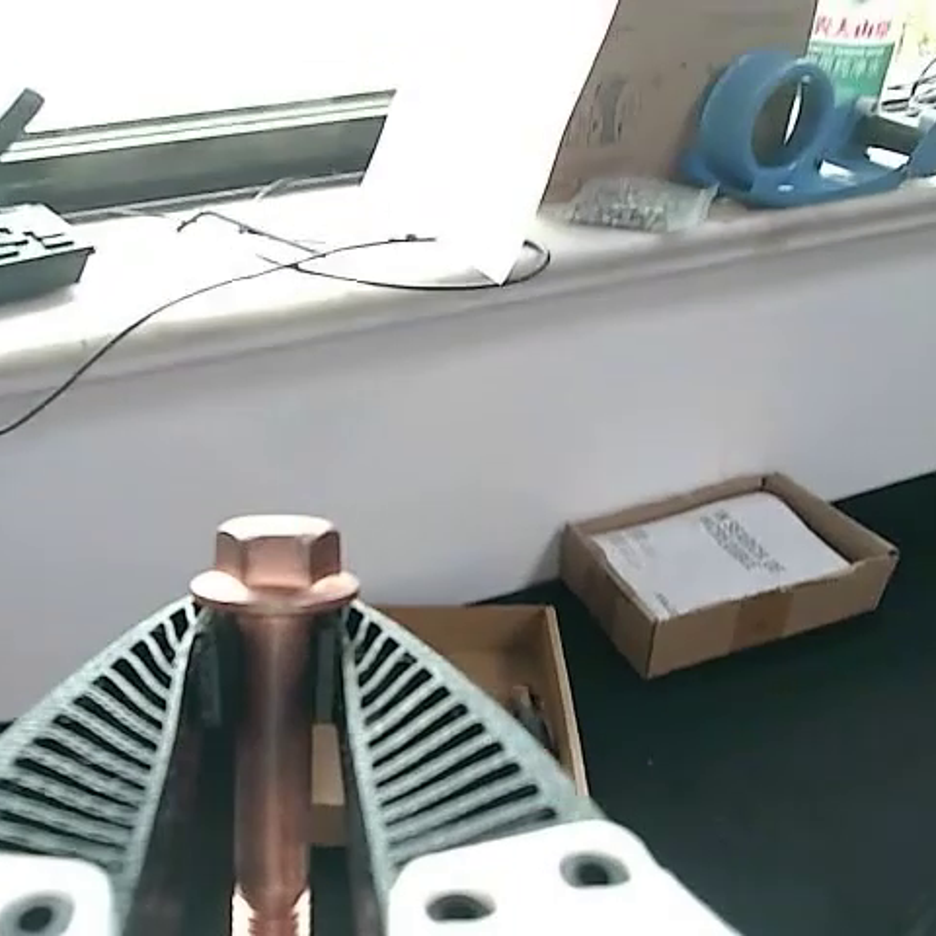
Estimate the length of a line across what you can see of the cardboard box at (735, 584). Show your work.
Physical span ≈ 11.8 cm
Edge pixels: (708, 488), (752, 644)
Span in the image = sqrt((752 - 708)^2 + (644 - 488)^2) = 162 px
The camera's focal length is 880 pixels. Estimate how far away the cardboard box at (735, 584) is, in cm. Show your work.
Distance from the camera = focal length * physical span / span in the image = 880 * 11.8 / 162 = 64.1 cm
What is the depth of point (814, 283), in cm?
61.8
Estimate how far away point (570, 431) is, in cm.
59.1
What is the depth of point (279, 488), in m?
0.52
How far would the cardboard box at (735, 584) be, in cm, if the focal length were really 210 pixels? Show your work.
Distance from the camera = focal length * physical span / span in the image = 210 * 11.8 / 162 = 15.3 cm
